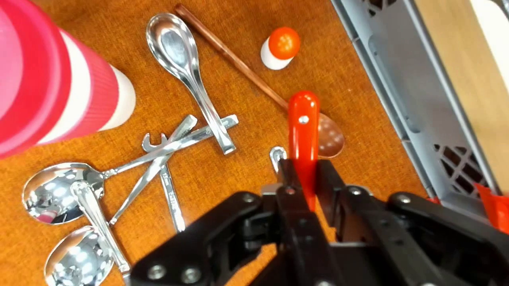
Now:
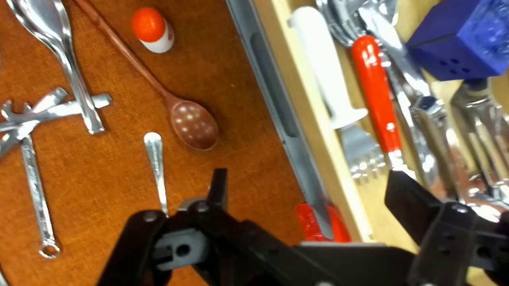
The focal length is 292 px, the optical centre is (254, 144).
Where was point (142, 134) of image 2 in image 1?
[267, 149]
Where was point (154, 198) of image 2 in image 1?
hidden
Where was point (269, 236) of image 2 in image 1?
on the gripper
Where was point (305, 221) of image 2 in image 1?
hidden
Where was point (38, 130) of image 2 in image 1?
[173, 158]
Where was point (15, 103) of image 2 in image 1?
[151, 135]
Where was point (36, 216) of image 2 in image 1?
hidden
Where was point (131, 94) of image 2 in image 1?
[254, 112]
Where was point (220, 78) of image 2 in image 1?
[336, 85]
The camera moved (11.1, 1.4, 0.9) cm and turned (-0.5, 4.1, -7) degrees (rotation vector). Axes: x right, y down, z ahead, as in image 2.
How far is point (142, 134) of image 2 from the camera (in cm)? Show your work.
In image 1: (267, 149)
Lens distortion: small
With the camera's turn undone = (267, 149) rotated by (0.5, -4.1, 7) degrees = (246, 147)
Parallax in x = 246 - 142 = 104 px
Pixels from centre = 246 - 254 = -8 px
Depth = (focal length · move right - pixels from centre · move ahead) / parallax = (292 · 11.1 - (-8) · 0.9) / 104 = (3241.2 - (-7.2)) / 104 = 3248.4 / 104 = 31.2 cm
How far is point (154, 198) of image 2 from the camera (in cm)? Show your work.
In image 1: hidden, so can't triangulate
Depth by eye ≈ 32.4 cm
